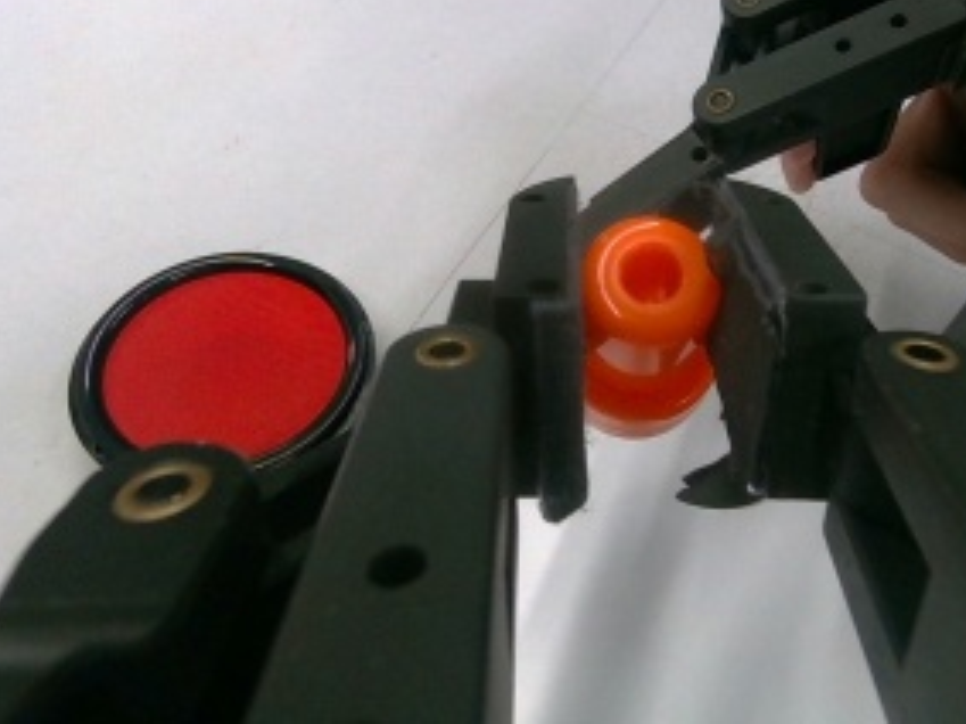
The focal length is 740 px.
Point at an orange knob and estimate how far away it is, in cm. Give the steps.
Pixel: (650, 288)
Edge pixels: (651, 216), (651, 435)
Span in the image = 435 - 216 = 219 px
Physical span ≈ 3.2 cm
Distance = focal length × physical span / span in the image = 740 × 3.2 / 219 = 10.8 cm
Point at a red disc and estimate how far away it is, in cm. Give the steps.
Pixel: (230, 356)
Edge pixels: (109, 348), (343, 375)
Span in the image = √((343 - 109)² + (375 - 348)²) = 236 px
Physical span ≈ 5.5 cm
Distance = focal length × physical span / span in the image = 740 × 5.5 / 236 = 17.2 cm
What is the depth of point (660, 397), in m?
0.108
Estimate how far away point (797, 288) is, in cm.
8.1
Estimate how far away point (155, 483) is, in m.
0.060
